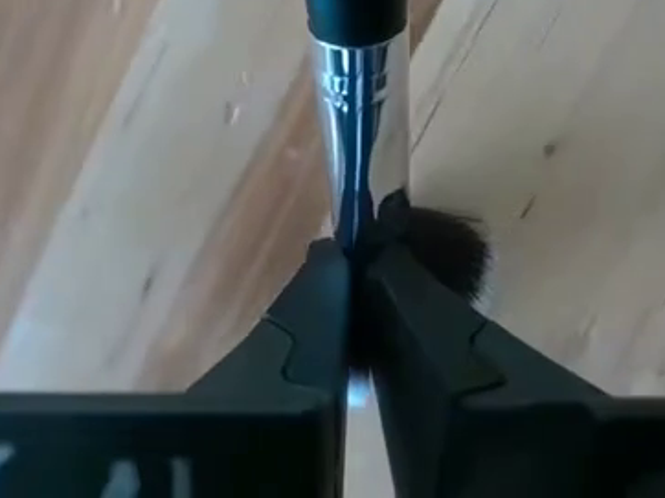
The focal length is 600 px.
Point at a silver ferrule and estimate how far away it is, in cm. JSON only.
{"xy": [362, 74], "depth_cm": 7.1}
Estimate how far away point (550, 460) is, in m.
0.043
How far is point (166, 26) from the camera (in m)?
0.077
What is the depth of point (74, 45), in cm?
8.0
